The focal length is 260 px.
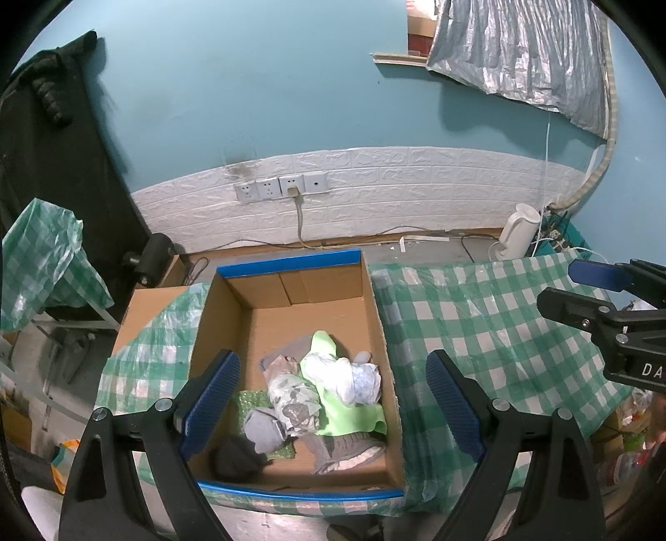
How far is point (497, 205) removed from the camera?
913 mm

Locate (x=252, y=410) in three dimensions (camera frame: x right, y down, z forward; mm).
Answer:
(-98, 162, 280)

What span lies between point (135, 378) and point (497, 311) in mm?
689

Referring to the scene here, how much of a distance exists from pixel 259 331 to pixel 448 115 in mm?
840

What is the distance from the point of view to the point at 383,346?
10.14 inches

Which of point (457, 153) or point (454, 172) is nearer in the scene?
point (457, 153)

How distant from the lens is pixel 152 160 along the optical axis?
0.708 m

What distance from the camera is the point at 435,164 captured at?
2.614 feet

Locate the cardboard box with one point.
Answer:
(368, 312)

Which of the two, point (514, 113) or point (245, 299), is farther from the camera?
point (514, 113)

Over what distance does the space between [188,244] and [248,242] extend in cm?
29.9

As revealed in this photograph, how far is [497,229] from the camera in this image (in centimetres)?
101.2

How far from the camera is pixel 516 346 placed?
35.3 cm

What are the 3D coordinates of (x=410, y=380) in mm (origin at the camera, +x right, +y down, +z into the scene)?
(111, 141, 327)

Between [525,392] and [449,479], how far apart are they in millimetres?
192

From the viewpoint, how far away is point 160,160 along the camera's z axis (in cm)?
71.8

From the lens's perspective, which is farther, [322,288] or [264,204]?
[264,204]

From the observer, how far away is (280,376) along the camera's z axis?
292mm
